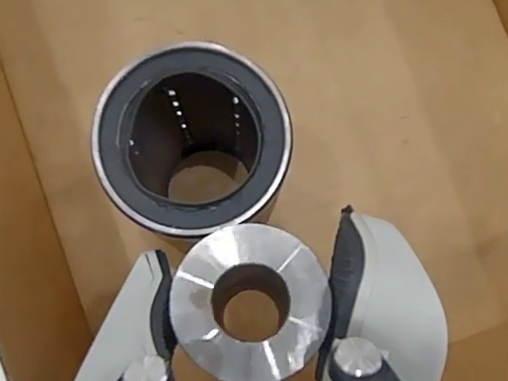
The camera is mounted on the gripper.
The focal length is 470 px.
Q1. Sorting by position in the frame with the highest in the image listed first, which of the black-rimmed cylindrical bearing or the round silver metal bushing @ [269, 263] comes first?
(A) the round silver metal bushing
(B) the black-rimmed cylindrical bearing
A1. B

Q2. Moving your eyes upward from the bottom of the picture, which do you hit first: the black-rimmed cylindrical bearing or the round silver metal bushing?
(A) the black-rimmed cylindrical bearing
(B) the round silver metal bushing
A2. B

